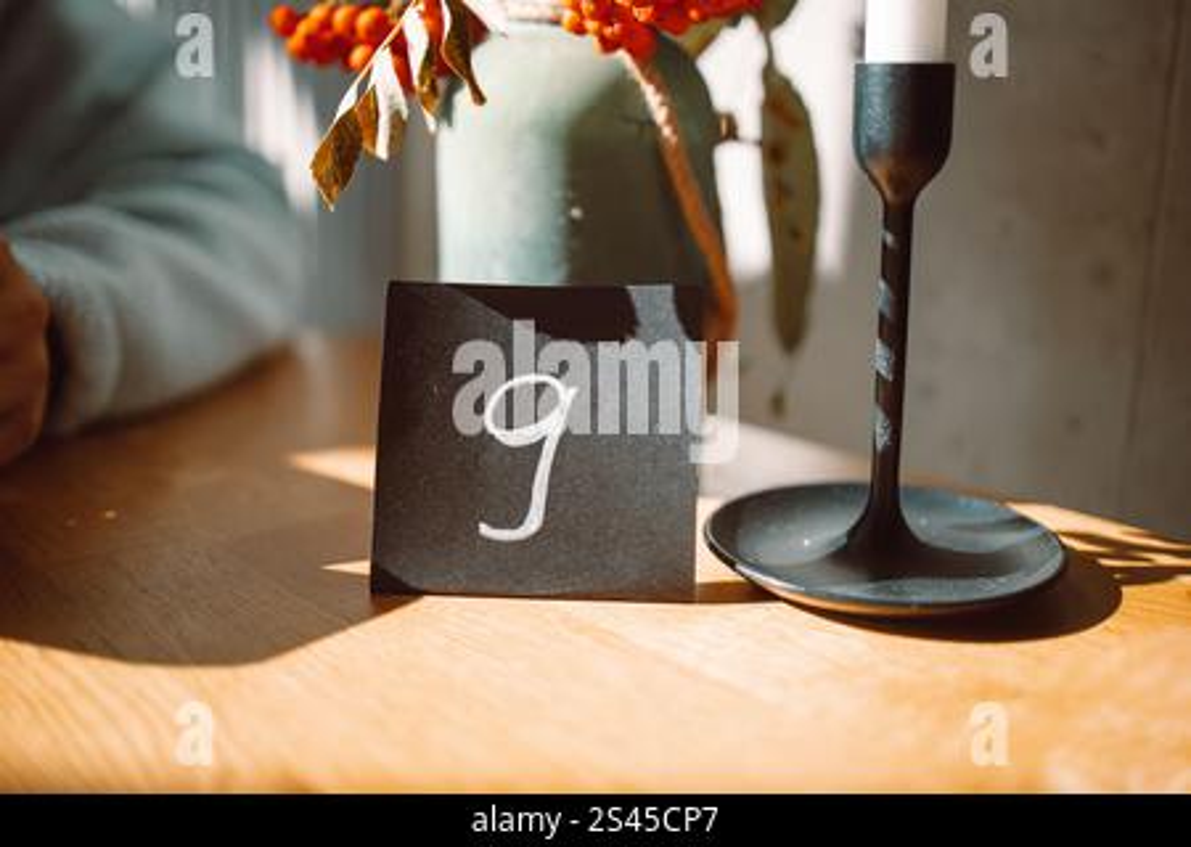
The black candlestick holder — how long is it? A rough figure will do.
~17 centimeters.

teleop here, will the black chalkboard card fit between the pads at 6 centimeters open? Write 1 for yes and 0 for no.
0

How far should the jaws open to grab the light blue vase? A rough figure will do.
~9 centimeters.

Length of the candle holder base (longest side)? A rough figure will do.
~11 centimeters.

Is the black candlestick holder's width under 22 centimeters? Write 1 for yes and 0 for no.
1

